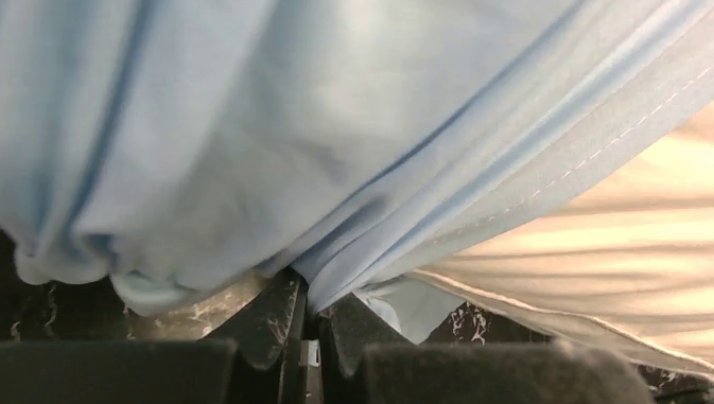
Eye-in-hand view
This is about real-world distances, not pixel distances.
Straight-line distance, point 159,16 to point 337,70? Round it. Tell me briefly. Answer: 5 centimeters or so.
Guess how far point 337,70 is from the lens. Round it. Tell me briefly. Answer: 13 centimeters or so.
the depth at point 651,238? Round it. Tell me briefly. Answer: Around 20 centimeters.
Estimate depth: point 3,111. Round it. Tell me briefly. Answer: Roughly 11 centimeters from the viewpoint.
